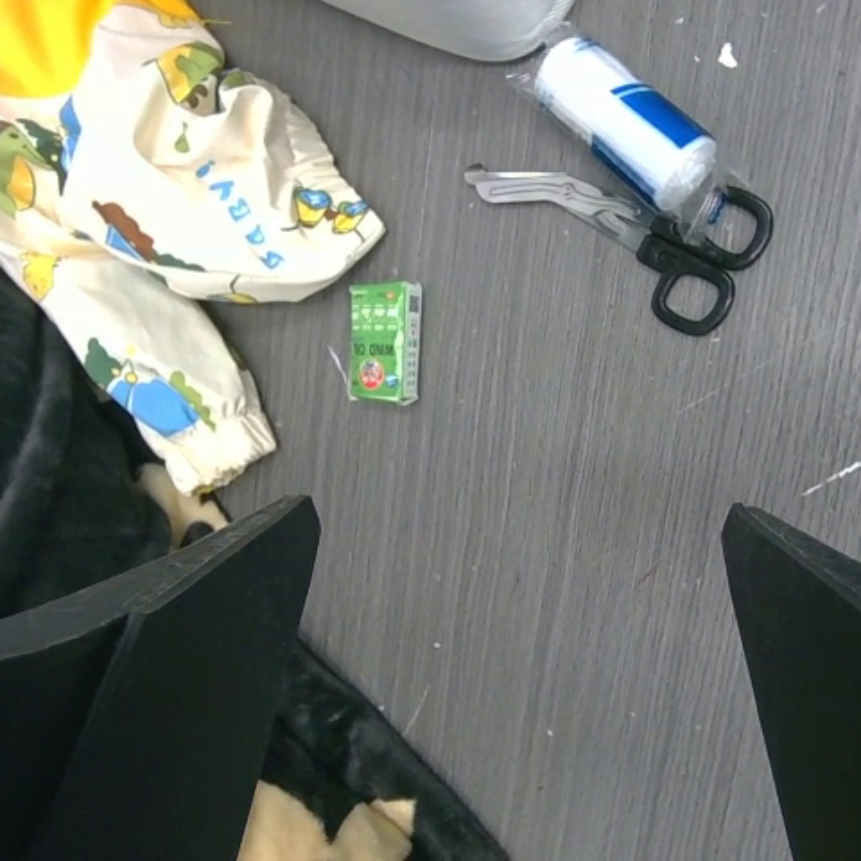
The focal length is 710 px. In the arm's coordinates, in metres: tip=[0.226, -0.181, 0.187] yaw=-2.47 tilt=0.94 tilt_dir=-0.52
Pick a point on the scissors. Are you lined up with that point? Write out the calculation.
Scissors: at (644, 232)
Where the gripper would land if lowered vertically: (702, 461)
Gap right in the picture ≈ -0.026 m
Gap up in the picture ≈ 0.100 m
Picture right, in the arm's axes = (cos(yaw), sin(yaw)) = (cos(-2.47), sin(-2.47)) = (-0.783, -0.622)
Picture up, in the arm's axes = (-sin(yaw), cos(yaw)) = (0.622, -0.783)
Move = gap right × picture right + gap up × picture up = -0.026 × (-0.783, -0.622) + 0.100 × (0.622, -0.783) = (0.083, -0.062) m
Target = tip + move = (0.226, -0.181) + (0.083, -0.062) = (0.309, -0.243) m
Distance to move = √(0.083² + (-0.062)²) = 0.104 m
Lined up (within 0.02 m)? 0.104 ≥ 0.02, so no
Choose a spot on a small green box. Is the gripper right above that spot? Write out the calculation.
Small green box: at (386, 309)
Where the gripper would land if lowered vertically: (702, 461)
Gap right in the picture ≈ -0.150 m
Gap up in the picture ≈ 0.070 m
Picture right, in the arm's axes = (cos(yaw), sin(yaw)) = (cos(-2.47), sin(-2.47)) = (-0.783, -0.622)
Picture up, in the arm's axes = (-sin(yaw), cos(yaw)) = (0.622, -0.783)
Move = gap right × picture right + gap up × picture up = -0.150 × (-0.783, -0.622) + 0.070 × (0.622, -0.783) = (0.161, 0.038) m
Target = tip + move = (0.226, -0.181) + (0.161, 0.038) = (0.387, -0.143) m
Distance to move = √(0.161² + 0.038²) = 0.165 m
Lined up (within 0.02 m)? 0.165 ≥ 0.02, so no
